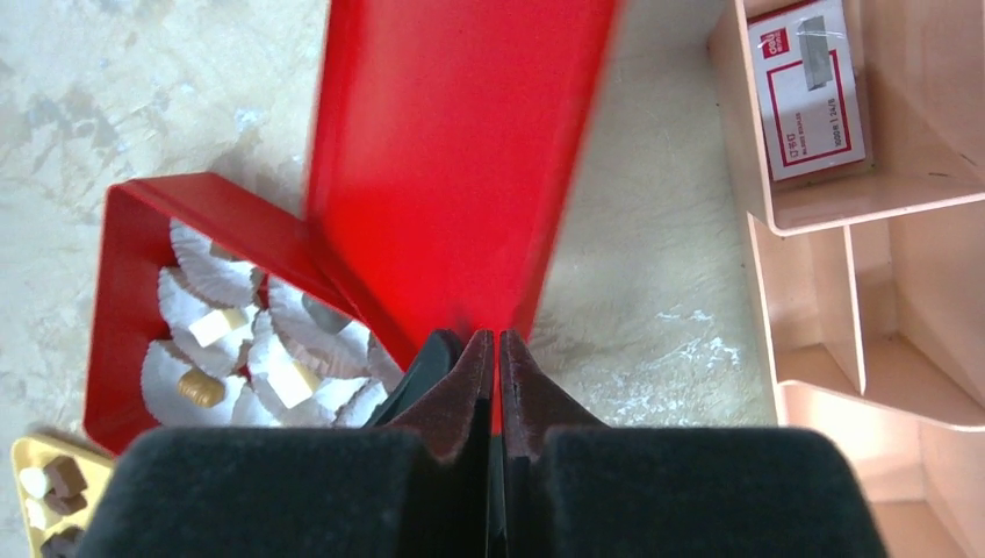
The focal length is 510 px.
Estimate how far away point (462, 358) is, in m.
0.117
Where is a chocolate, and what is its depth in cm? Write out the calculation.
Pixel: (63, 471)
Edges: (56, 458), (74, 496)
Span in pixels = √((74 - 56)² + (496 - 458)²) = 42 px
Physical span ≈ 3.9 cm
Depth = focal length · physical span / span in pixels = 510 · 3.9 / 42 = 47.4 cm
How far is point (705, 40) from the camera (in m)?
0.238
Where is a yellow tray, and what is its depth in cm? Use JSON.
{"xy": [35, 448], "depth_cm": 47.1}
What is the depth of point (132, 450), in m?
0.035
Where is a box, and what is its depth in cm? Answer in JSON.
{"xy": [802, 57], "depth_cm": 21.4}
